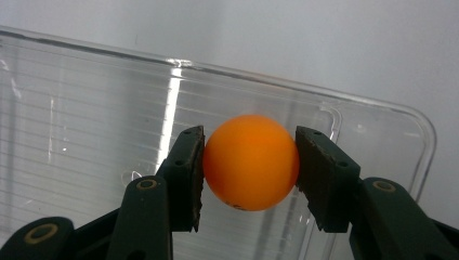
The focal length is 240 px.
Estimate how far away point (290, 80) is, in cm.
14.7
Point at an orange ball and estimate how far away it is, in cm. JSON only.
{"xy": [250, 159], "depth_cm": 7.6}
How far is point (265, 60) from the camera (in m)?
0.147
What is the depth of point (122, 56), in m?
0.159
